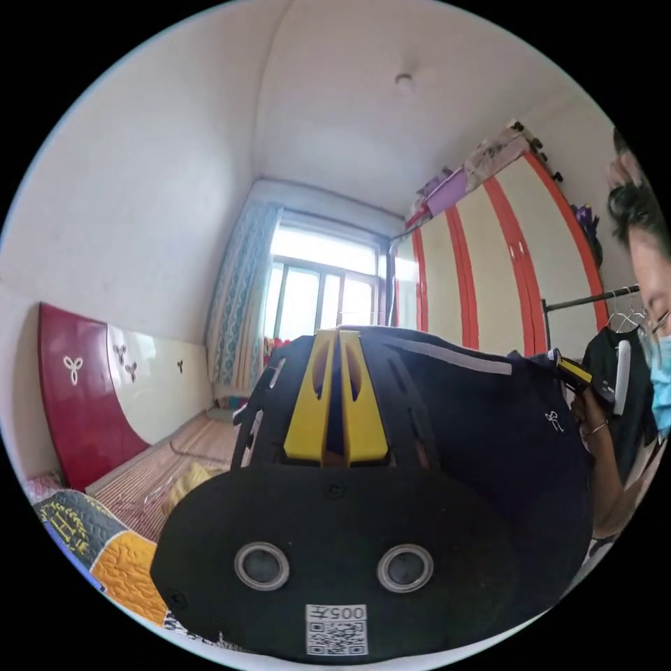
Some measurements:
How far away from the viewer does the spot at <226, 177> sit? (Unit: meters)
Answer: 1.71 m
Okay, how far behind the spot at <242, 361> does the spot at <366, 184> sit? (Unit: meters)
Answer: 0.45 m
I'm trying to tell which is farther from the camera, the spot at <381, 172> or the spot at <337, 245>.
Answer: the spot at <337, 245>
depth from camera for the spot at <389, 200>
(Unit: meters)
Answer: 2.99 m
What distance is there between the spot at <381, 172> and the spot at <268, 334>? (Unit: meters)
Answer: 3.10 m
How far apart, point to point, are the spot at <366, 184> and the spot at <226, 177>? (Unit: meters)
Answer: 2.23 m
